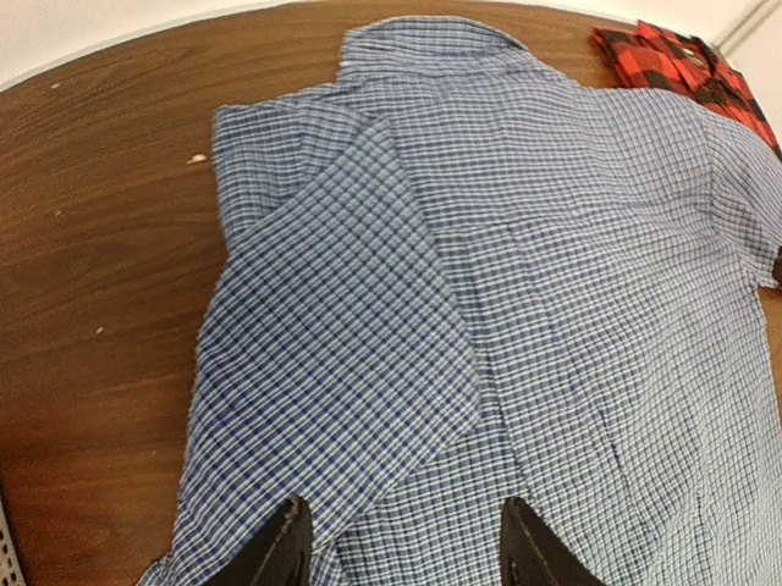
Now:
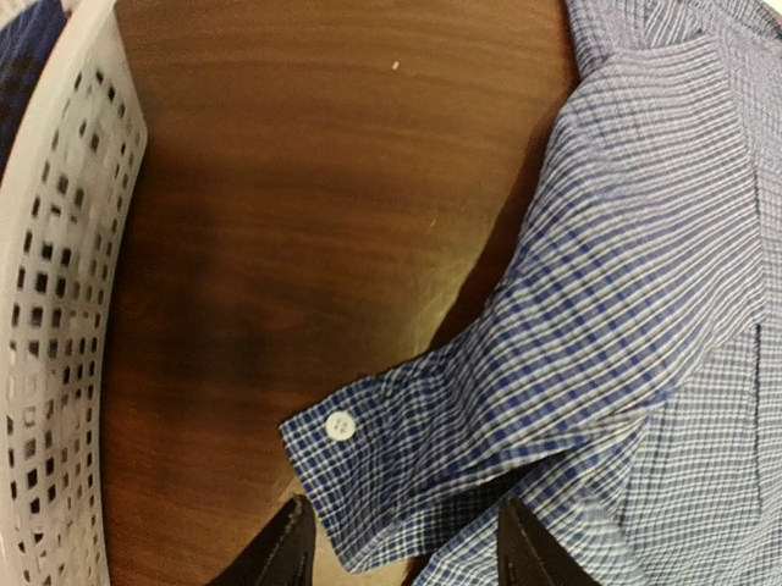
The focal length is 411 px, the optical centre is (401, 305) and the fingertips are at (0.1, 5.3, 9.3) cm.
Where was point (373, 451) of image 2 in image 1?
out of view
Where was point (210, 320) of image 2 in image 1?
[62, 546]
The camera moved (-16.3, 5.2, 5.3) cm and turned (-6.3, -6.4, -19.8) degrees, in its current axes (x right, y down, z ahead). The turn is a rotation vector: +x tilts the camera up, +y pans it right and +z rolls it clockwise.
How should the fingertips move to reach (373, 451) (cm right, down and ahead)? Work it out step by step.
Match in image 1: out of view, so can't triangulate
Estimated depth ≈ 15.7 cm
Right of the camera ≈ -1.1 cm
Down from the camera ≈ 5.8 cm
From the fingertips = (right, down, depth) - fingertips = (-1.1, 5.8, 15.7) - (0.1, 5.3, 9.3) = (-1.2, 0.5, 6.4) cm
Is that point where the fingertips would close? no
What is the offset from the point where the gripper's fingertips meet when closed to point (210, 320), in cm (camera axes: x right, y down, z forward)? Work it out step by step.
Match in image 1: (62, 546)
Lens distortion: too large to triangulate
Estimated depth ≈ 17.0 cm
Right of the camera ≈ -8.5 cm
Down from the camera ≈ 0.7 cm
From the fingertips = (right, down, depth) - fingertips = (-8.5, 0.7, 17.0) - (0.1, 5.3, 9.3) = (-8.6, -4.6, 7.7) cm
Is that point where the fingertips would close? no
